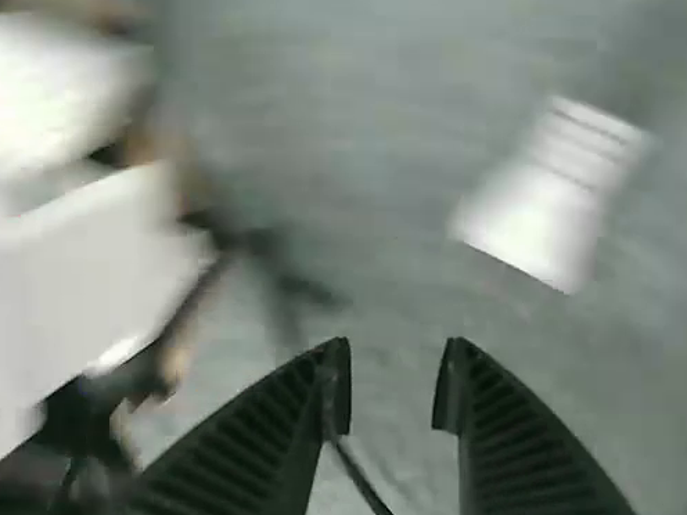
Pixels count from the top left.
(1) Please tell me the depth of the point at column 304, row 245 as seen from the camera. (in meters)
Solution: around 0.180m
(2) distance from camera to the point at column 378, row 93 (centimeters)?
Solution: around 15.3cm
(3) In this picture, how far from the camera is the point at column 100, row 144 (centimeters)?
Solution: around 19.5cm
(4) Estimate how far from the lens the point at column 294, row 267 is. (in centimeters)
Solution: around 18.5cm
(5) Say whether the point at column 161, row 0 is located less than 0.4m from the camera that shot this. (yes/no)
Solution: yes
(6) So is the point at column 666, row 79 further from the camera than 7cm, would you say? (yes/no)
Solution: yes
